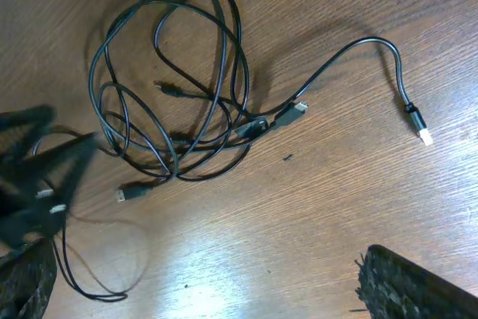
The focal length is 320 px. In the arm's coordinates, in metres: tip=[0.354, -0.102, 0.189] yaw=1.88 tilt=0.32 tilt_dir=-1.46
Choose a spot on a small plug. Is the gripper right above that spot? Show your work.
Small plug: pixel (412, 110)
Going straight down, the gripper lands at: (286, 102)
Error right in the picture ≈ 0.093 m
Error up in the picture ≈ 0.003 m
Picture right, in the arm's axes = (cos(yaw), sin(yaw)) = (cos(1.88), sin(1.88)) = (-0.304, 0.953)
Picture up, in the arm's axes = (-sin(yaw), cos(yaw)) = (-0.953, -0.304)
Move = error right × picture right + error up × picture up = 0.093 × (-0.304, 0.953) + 0.003 × (-0.953, -0.304) = (-0.031, 0.088) m
Goal = tip + move = (0.354, -0.102) + (-0.031, 0.088) = (0.323, -0.014) m
Distance to move = √((-0.031)² + 0.088²) = 0.093 m
Lined up (within 0.02 m)? 0.093 ≥ 0.02, so no
